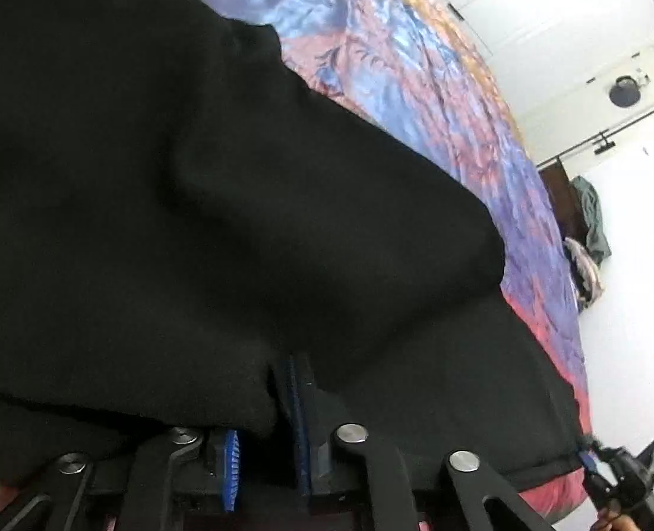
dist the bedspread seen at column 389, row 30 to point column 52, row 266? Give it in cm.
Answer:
Around 55.1 cm, point to point.
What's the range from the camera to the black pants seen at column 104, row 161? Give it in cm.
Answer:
Maybe 10.4 cm.
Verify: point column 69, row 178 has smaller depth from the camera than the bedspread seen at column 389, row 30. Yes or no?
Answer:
Yes.
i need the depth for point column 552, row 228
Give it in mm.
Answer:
Around 817 mm.
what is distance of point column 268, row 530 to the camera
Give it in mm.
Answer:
That's 101 mm.
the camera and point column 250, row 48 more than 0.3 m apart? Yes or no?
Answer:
No.
